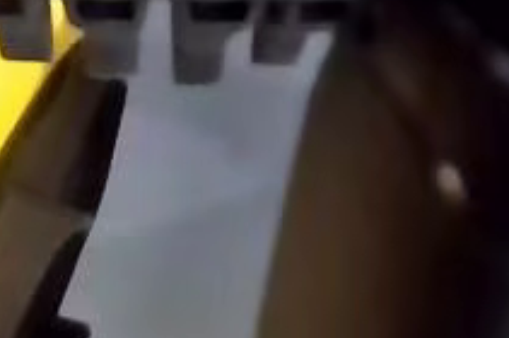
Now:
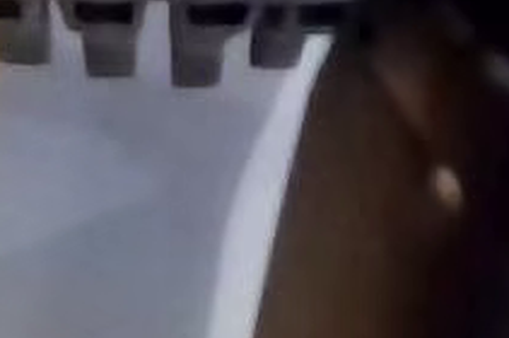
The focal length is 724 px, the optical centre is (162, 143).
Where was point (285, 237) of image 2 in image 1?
on the gripper
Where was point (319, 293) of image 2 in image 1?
on the gripper
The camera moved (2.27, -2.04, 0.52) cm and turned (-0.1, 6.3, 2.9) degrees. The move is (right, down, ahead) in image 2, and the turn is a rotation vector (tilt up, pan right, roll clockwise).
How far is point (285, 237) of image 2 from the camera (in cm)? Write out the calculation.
In image 1: it moves with the camera, so can't triangulate
Depth ≈ 6.8 cm
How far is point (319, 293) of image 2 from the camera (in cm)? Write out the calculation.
In image 1: it moves with the camera, so can't triangulate
Depth ≈ 6.3 cm
